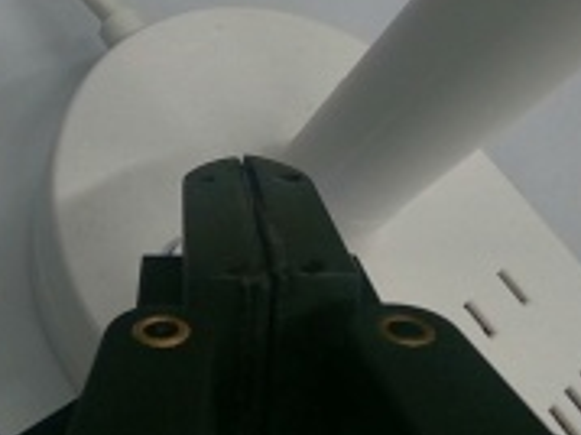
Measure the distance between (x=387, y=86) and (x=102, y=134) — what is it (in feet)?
0.178

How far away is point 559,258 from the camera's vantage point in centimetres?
16.3

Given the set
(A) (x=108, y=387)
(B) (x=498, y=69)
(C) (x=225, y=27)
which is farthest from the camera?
(C) (x=225, y=27)

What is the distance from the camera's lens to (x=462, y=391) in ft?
0.221

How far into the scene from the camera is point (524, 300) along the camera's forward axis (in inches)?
6.04

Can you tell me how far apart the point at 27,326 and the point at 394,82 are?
8.5cm

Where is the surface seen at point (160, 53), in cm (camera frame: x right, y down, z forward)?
(-2.6, -3.3, 13.9)

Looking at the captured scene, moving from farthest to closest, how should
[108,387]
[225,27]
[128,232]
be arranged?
[225,27] → [128,232] → [108,387]

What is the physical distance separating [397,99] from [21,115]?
0.093m

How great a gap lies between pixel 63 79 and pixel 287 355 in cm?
11.0

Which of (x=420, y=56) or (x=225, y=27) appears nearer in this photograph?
(x=420, y=56)

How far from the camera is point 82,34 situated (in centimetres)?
17.1

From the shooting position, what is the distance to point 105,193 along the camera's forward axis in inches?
4.79

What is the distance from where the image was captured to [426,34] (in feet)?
0.306

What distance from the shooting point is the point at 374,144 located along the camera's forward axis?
0.356 feet

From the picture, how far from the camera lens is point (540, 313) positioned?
15.4 cm

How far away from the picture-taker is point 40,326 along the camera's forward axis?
0.136 meters

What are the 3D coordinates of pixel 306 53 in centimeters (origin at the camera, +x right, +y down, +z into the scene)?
(0.3, -3.6, 15.6)

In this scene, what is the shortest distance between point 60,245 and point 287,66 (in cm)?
6.5

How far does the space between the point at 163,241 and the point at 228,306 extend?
1.86 inches

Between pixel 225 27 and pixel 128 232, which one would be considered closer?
pixel 128 232

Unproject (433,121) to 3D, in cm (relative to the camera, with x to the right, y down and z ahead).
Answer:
(1.9, -1.3, 10.1)

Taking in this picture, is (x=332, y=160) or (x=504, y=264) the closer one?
(x=332, y=160)
